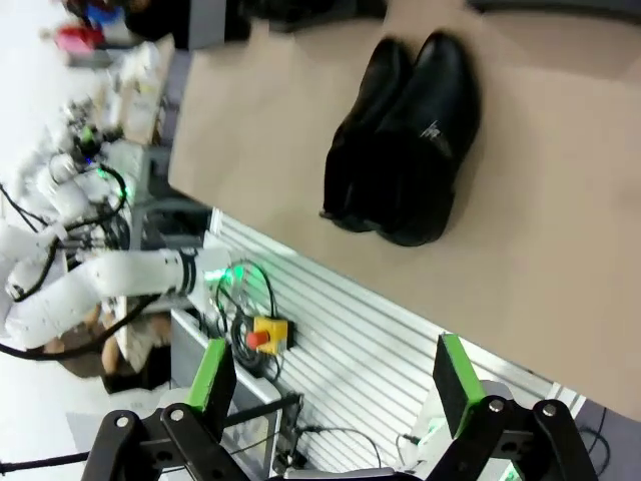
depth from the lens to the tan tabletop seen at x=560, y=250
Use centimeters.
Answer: 31.6 centimeters
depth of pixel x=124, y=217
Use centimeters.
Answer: 179.2 centimeters
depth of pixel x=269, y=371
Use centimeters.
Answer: 88.7 centimeters
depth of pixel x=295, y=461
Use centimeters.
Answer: 79.5 centimeters
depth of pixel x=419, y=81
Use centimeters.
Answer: 36.8 centimeters
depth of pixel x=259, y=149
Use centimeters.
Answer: 68.0 centimeters
